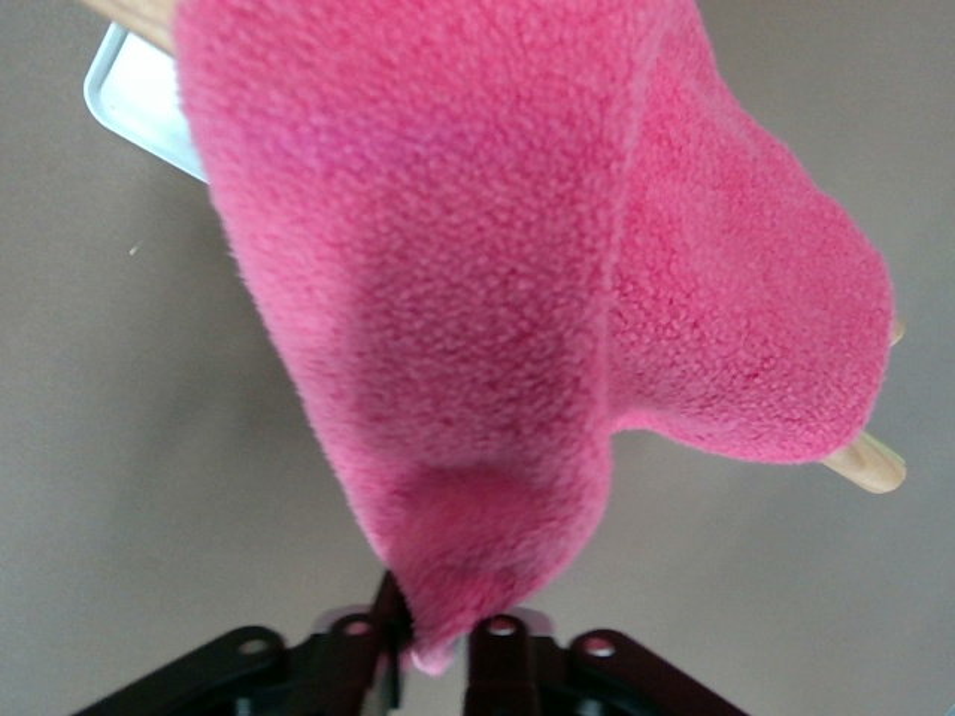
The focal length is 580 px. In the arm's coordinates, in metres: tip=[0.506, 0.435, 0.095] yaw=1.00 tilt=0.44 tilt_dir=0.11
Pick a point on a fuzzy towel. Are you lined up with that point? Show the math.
Fuzzy towel: at (523, 239)
Going straight down, the gripper lands at: (391, 418)
Gap right in the picture ≈ 0.012 m
Gap up in the picture ≈ 0.102 m
Picture right, in the arm's axes = (cos(yaw), sin(yaw)) = (cos(1.00), sin(1.00)) = (0.540, 0.841)
Picture up, in the arm's axes = (-sin(yaw), cos(yaw)) = (-0.841, 0.540)
Move = gap right × picture right + gap up × picture up = 0.012 × (0.540, 0.841) + 0.102 × (-0.841, 0.540) = (-0.079, 0.065) m
Target = tip + move = (0.506, 0.435) + (-0.079, 0.065) = (0.427, 0.500) m
Distance to move = √((-0.079)² + 0.065²) = 0.102 m
Lined up (within 0.02 m)? 0.102 ≥ 0.02, so no
